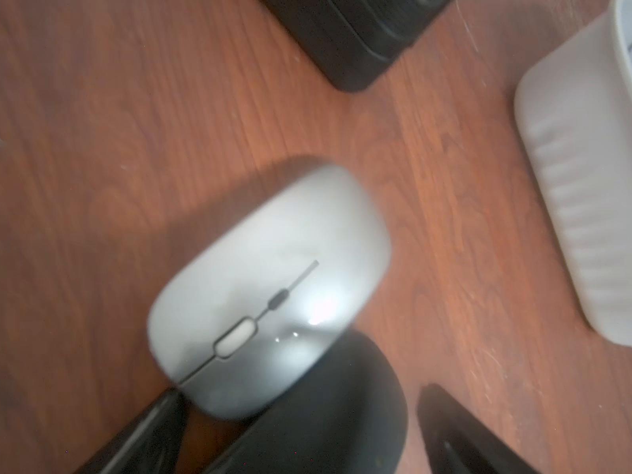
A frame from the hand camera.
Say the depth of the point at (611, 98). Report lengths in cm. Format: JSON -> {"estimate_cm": 16.5}
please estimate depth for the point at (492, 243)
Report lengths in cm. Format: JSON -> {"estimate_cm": 19.0}
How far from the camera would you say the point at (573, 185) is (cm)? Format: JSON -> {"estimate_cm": 19.8}
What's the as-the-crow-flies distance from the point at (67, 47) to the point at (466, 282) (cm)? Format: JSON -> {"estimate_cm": 22.9}
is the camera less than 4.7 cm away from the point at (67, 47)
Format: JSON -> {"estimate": false}
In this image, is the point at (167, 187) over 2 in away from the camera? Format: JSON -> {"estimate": true}
